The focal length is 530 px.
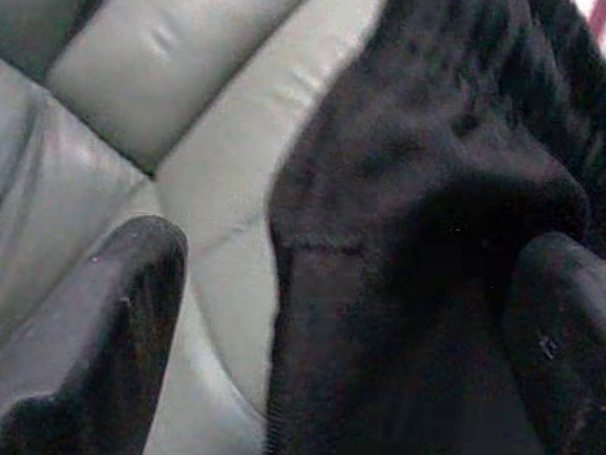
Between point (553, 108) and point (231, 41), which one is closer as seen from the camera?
point (553, 108)

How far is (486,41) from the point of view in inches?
3.90

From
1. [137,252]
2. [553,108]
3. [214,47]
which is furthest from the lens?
[214,47]

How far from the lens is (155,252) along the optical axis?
0.287ft

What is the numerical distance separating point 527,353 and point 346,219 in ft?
0.122

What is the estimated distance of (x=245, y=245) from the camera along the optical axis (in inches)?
22.57

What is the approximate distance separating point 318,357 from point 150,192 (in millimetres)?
751

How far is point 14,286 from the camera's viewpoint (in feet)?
2.555

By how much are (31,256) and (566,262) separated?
826 millimetres

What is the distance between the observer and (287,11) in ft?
2.530

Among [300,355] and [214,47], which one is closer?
[300,355]

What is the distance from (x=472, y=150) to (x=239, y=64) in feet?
2.424

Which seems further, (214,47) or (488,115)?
(214,47)

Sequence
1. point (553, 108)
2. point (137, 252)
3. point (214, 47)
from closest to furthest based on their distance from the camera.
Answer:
point (137, 252) → point (553, 108) → point (214, 47)

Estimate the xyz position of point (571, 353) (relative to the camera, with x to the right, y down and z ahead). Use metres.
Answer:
(0.038, 0.018, 0.076)

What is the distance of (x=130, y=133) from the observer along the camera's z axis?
0.803 metres

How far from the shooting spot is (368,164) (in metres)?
0.093

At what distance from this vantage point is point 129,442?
7.3 cm

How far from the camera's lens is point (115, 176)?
81.0cm

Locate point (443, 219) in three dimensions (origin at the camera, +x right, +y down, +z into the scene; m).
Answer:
(0.024, -0.001, 0.090)

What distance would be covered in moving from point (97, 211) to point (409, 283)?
78.2 cm

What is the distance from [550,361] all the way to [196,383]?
1.563 ft

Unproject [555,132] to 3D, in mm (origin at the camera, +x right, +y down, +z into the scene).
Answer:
(51, -19, 107)
